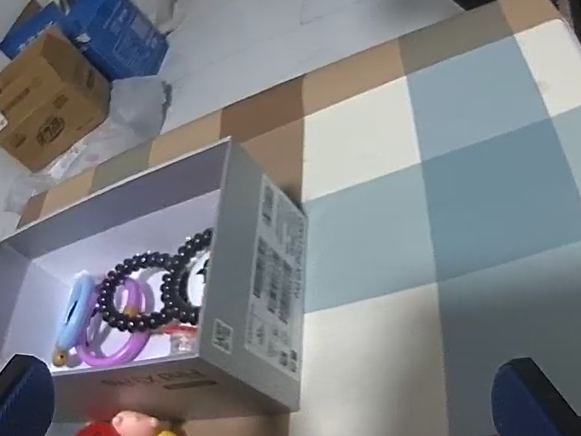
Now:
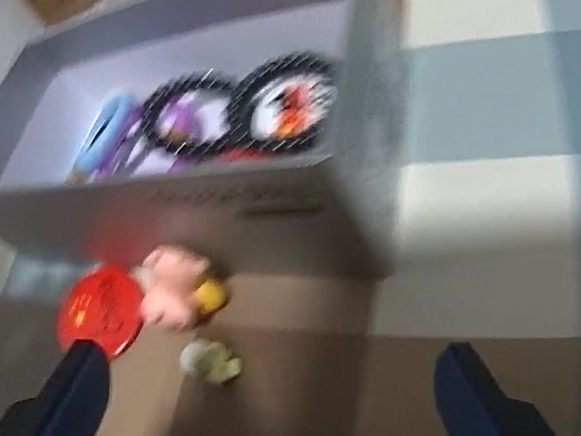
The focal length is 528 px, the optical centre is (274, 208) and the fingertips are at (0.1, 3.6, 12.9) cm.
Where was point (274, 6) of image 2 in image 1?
[181, 196]
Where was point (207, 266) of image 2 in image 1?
[158, 422]
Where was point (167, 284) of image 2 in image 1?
out of view
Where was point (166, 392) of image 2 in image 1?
out of view
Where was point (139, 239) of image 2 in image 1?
[107, 405]
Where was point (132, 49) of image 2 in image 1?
[84, 237]
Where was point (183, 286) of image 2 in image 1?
out of view
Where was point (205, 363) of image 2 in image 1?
out of view
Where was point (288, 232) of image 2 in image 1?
[209, 392]
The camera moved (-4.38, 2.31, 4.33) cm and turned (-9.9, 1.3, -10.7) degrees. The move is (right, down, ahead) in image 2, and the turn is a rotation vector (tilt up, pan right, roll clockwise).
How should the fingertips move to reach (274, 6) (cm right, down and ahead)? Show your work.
In image 1: (181, 196)
Lens distortion: small
Corrected for the turn = (181, 196) rotated by (9.9, -1.3, 10.7) degrees = (179, 85)
Disparity in x = 179 − 274 = -95 px
Pixels from centre = 179 − 274 = -95 px
Depth = (focal length × move right − pixels from centre × move ahead) ÷ disparity = (528 × (-4.38) − (-95) × 4.33) ÷ (-95) = (-2312.64 − (-411.35)) ÷ (-95) = -1901.29 ÷ (-95) = 20.0 cm
Right of the camera ≈ 0.0 cm
Down from the camera ≈ -8.1 cm
Offset = (right, down, depth) − fingertips = (0.0, -8.1, 20.0) − (0.1, 3.6, 12.9) = (-0.1, -11.7, 7.1) cm
Between the fingers? no
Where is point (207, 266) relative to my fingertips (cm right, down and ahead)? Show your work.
In image 1: (158, 422)
Lens distortion: too large to triangulate
Estimated depth ≈ 17.2 cm
Right of the camera = (x − centre x) × depth ÷ focal length = (207 − 274) × 17.2 ÷ 528 = -2.2 cm
Down from the camera = (y − centre y) × depth ÷ focal length = (266 − 208) × 17.2 ÷ 528 = 1.9 cm
Offset = (right, down, depth) − fingertips = (-2.2, 1.9, 17.2) − (0.1, 3.6, 12.9) = (-2.3, -1.7, 4.3) cm
Between the fingers? no
